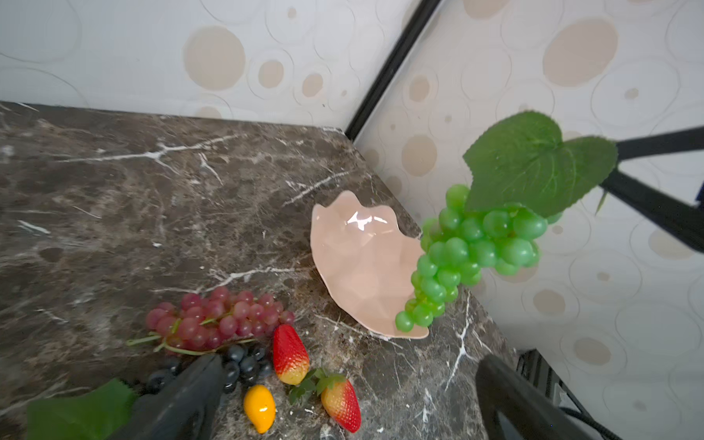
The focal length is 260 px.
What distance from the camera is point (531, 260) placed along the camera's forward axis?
17.7 cm

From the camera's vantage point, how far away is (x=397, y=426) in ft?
1.116

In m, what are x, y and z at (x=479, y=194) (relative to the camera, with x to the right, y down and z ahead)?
(0.086, -0.016, 0.180)

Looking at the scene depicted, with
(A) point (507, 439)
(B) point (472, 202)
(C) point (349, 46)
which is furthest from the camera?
(C) point (349, 46)

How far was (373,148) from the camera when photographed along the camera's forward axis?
2.686 ft

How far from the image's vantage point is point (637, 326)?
510 mm

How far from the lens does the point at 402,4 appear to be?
0.605 m

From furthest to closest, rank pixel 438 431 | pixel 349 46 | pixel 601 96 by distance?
pixel 349 46, pixel 601 96, pixel 438 431

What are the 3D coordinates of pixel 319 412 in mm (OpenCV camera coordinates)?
(-38, 207, 302)

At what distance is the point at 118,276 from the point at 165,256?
4.7cm

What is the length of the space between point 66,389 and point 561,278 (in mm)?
779

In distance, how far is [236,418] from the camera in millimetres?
260

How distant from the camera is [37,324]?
225mm

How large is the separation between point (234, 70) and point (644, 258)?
0.829 metres

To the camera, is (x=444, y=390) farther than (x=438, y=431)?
Yes

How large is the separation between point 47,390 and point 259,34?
1.702ft

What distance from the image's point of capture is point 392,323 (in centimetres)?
39.5

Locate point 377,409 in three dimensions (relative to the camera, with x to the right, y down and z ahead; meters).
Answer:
(0.033, 0.230, 0.340)

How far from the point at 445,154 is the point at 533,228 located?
0.555 metres

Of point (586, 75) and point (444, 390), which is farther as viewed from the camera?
point (586, 75)

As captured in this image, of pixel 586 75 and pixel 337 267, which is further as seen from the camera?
pixel 586 75

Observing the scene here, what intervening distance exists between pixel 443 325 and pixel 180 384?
50.5 centimetres

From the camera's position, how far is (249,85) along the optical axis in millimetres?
530
